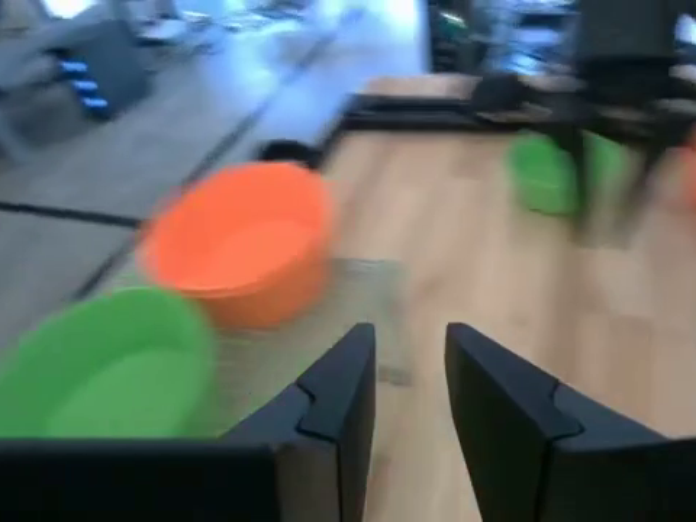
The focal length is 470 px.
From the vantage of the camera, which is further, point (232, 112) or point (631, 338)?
point (232, 112)

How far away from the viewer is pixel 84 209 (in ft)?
8.310

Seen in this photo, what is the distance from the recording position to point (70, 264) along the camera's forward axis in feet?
7.128

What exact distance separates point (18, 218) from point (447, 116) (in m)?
2.706

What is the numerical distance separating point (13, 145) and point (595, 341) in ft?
12.278

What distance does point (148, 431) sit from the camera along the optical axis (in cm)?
24.0

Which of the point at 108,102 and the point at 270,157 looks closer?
the point at 270,157

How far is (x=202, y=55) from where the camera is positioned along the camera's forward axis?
405.7 centimetres

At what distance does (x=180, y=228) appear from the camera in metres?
0.312

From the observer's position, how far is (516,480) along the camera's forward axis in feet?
0.219

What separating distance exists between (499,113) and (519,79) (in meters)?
0.023

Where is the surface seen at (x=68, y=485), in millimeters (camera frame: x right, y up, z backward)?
(-22, -17, -37)

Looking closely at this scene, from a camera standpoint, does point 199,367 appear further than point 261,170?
No

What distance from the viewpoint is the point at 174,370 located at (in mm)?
261

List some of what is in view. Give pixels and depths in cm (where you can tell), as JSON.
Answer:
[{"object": "green bowl", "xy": [93, 369], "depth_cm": 27.0}, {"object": "red bowl", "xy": [244, 261]}]

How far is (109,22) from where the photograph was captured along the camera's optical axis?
3.325 metres

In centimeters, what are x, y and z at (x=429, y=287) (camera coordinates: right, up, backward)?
(8.4, -2.7, -47.6)

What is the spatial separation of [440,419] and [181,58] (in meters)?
4.417
